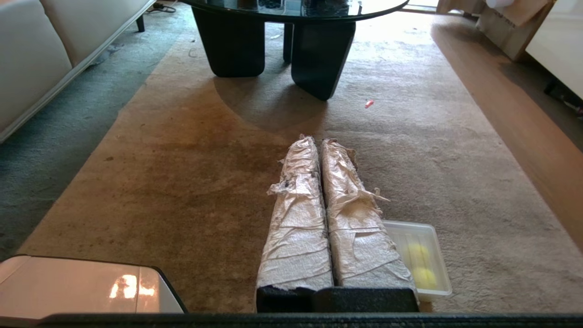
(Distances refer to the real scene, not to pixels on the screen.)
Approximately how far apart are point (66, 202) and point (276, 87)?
863mm

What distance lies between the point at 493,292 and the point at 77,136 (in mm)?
1340

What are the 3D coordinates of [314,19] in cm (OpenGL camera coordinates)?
(5.8, 38.9, -77.2)

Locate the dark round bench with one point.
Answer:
(296, 9)

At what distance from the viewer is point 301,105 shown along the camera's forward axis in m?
1.202

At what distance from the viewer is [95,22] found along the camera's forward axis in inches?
42.44

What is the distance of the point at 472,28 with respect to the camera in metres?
1.923

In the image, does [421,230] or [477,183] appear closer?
[421,230]

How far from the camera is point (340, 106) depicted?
1220 millimetres

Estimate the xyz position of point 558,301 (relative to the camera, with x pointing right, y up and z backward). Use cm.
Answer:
(65.5, -33.2, -71.5)

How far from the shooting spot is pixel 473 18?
2.055 meters

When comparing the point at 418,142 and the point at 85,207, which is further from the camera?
the point at 418,142

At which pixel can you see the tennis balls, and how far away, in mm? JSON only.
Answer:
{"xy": [421, 263], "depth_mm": 700}

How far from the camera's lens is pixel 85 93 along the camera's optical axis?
1177mm

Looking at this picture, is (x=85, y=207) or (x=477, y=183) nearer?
(x=85, y=207)

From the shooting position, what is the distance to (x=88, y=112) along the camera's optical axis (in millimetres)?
1098

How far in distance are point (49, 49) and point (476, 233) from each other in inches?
54.78

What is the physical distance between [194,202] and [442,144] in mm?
903

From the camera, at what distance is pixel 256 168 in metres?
0.953
